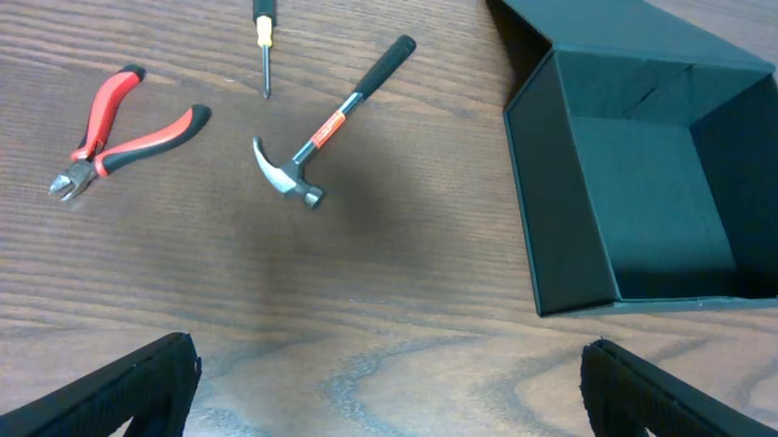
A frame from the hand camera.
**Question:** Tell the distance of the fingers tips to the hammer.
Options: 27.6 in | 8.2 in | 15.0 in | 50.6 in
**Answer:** 8.2 in

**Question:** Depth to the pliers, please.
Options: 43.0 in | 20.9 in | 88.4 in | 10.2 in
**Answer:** 10.2 in

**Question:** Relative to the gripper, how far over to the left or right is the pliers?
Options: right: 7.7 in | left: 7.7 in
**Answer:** left: 7.7 in

